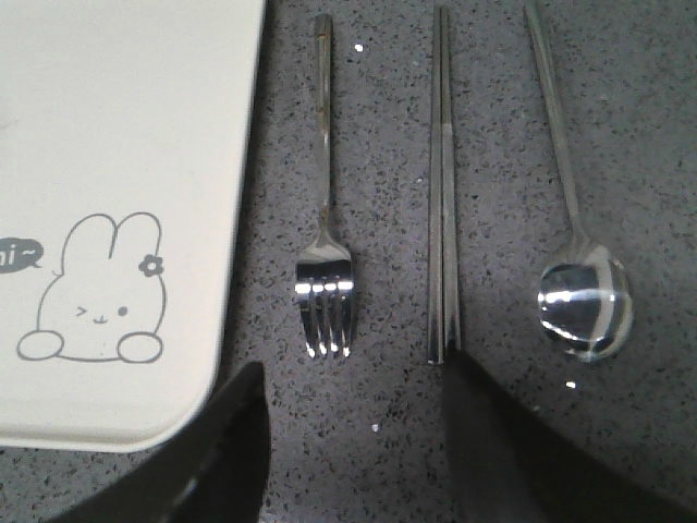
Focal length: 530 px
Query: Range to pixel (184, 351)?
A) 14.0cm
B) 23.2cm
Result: B
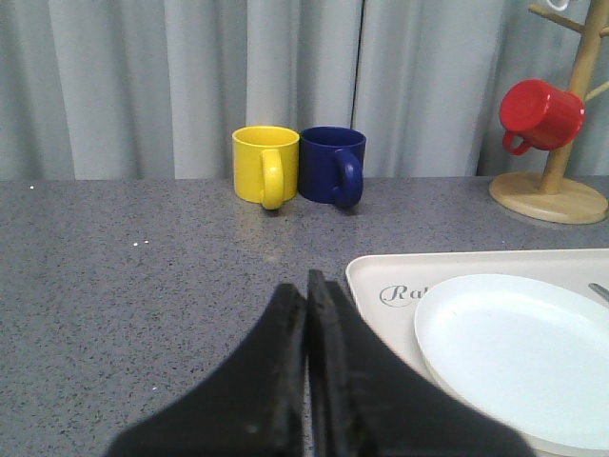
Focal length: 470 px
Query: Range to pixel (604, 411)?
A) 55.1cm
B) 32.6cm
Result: B
